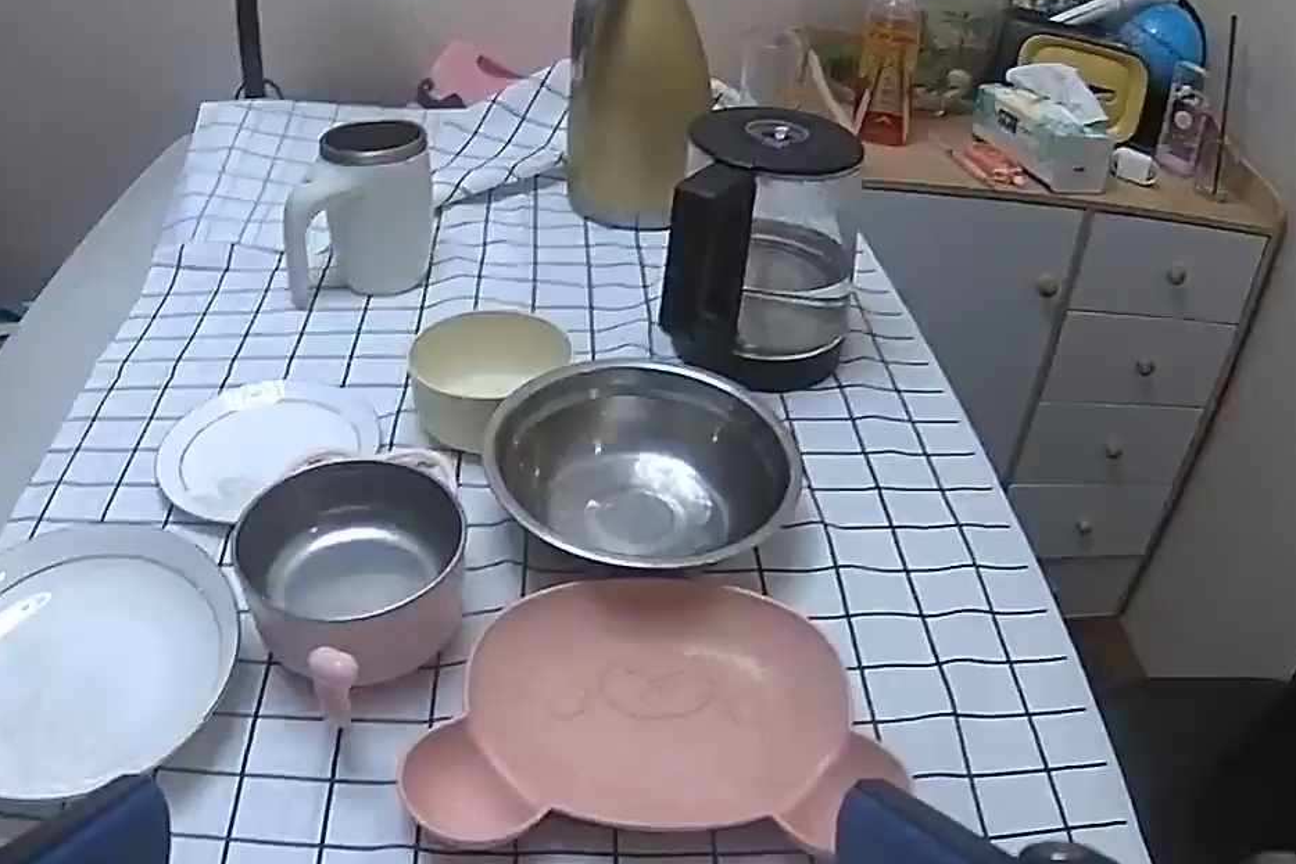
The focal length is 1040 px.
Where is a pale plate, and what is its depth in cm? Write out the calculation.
Location: (247, 436)
Edge pixels: (164, 490), (349, 397)
Apparent size = sqrt((349 - 164)^2 + (490 - 397)^2) = 207 px
True size: about 14.5 cm
Depth = focal length * true size / apparent size = 1040 * 14.5 / 207 = 72.9 cm
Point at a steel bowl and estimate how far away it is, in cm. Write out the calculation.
Location: (633, 468)
Edge pixels: (484, 466), (799, 466)
Apparent size = 799 - 484 = 315 px
True size: about 18.7 cm
Depth = focal length * true size / apparent size = 1040 * 18.7 / 315 = 61.7 cm
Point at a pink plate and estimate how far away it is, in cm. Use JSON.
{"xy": [640, 699], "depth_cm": 53.2}
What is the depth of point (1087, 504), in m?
1.269
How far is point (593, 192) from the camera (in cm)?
93.3
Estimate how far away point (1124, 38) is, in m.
1.033
